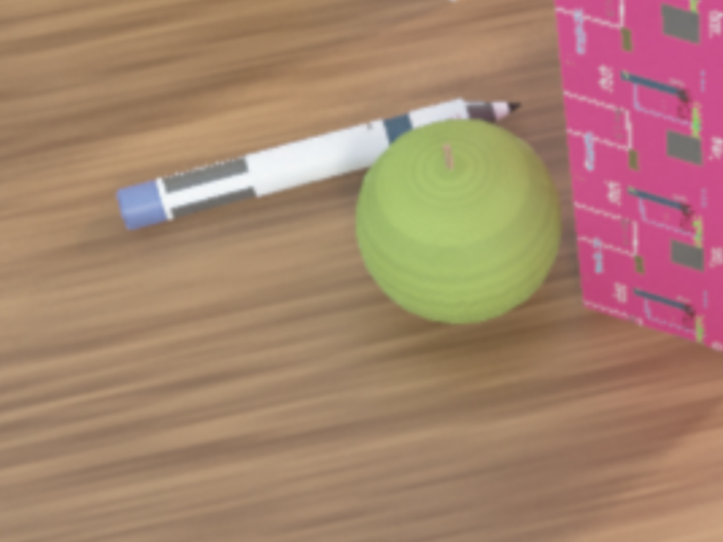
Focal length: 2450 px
range to the spot at pixel column 441, row 524 = 29.4 inches
estimated depth of the spot at pixel column 535, row 219 = 29.5 inches
camera range to the spot at pixel column 252, row 492 = 30.0 inches
viewer distance to the spot at pixel column 516, row 225 = 29.3 inches
the spot at pixel column 462, row 149 camera depth = 29.5 inches
camera range to the spot at pixel column 39, row 300 = 31.9 inches
